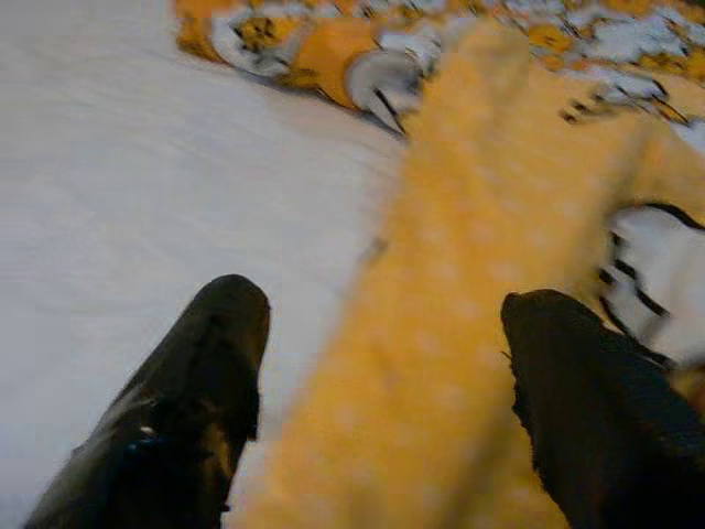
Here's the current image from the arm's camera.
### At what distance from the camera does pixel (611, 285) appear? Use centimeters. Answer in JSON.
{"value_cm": 27.7}

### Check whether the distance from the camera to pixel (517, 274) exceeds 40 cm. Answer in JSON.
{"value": false}

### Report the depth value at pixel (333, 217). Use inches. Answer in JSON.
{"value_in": 14.2}

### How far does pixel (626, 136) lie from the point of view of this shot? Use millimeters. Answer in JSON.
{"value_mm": 293}

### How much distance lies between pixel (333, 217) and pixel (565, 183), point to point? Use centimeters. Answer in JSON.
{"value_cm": 17.2}

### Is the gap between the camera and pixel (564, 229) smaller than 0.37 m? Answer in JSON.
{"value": true}

